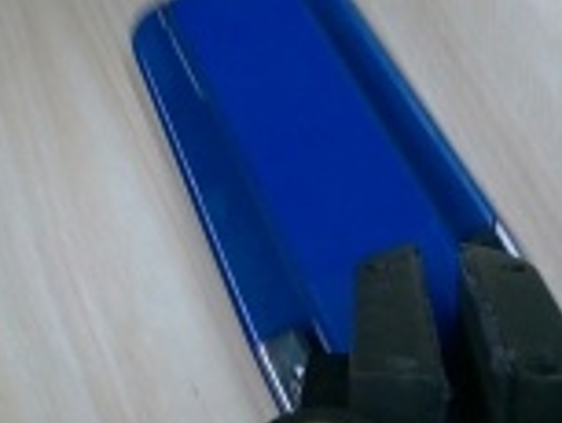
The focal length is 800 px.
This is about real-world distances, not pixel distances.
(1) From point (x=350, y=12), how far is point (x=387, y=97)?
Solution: Close to 2.3 cm.
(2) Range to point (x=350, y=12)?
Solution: That's 18.1 cm.
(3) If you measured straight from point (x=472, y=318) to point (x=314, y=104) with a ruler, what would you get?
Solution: My estimate is 6.4 cm.
